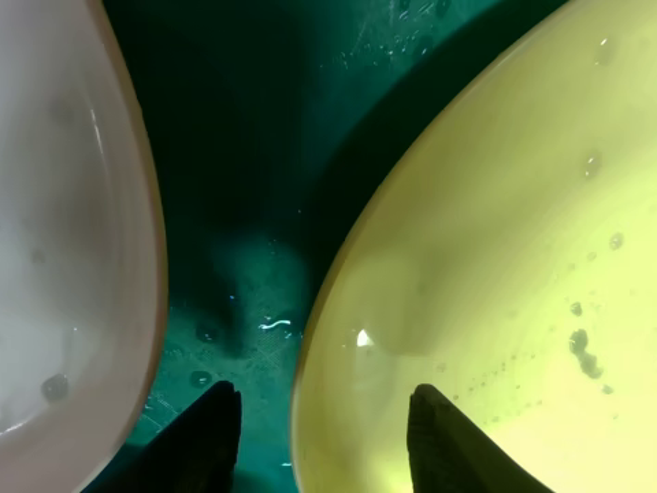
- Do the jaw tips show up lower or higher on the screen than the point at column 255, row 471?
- higher
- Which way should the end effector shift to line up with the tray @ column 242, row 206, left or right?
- left
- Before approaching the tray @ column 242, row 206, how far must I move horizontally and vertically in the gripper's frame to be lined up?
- 15 mm left, then 41 mm up
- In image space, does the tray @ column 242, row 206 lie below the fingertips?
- no
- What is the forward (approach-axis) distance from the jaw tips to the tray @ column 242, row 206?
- ~11 mm
